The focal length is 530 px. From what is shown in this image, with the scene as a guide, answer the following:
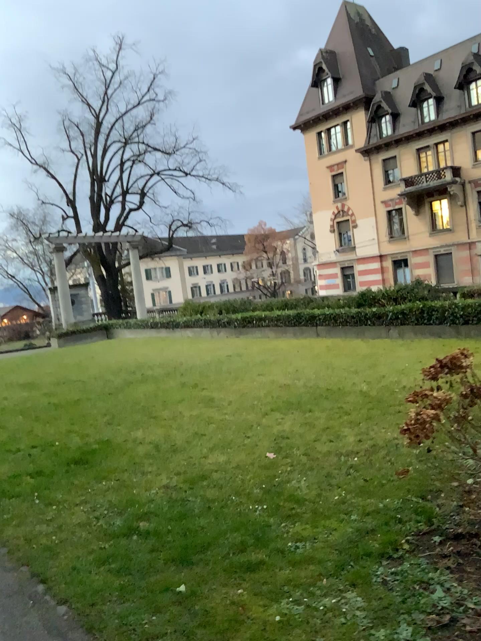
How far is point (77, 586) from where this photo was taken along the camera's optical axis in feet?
9.53

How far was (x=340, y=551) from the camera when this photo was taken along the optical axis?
9.48 ft

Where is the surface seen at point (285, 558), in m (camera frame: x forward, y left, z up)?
(2.89, -0.25, -1.33)

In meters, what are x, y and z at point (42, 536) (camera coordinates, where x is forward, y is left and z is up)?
(3.62, 1.33, -1.51)

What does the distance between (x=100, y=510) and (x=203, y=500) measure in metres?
0.76

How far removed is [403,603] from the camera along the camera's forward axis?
2387 millimetres

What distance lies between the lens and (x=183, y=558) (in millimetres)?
3066

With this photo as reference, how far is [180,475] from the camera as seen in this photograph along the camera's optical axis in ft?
14.5

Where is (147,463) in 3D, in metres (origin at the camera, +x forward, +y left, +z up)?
(4.84, 0.83, -1.36)

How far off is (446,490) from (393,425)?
6.72ft

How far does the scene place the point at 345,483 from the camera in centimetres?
379

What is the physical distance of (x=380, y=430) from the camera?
4812mm

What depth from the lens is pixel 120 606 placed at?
2.64 m

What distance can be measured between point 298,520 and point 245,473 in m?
1.03

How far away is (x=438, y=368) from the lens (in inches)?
122
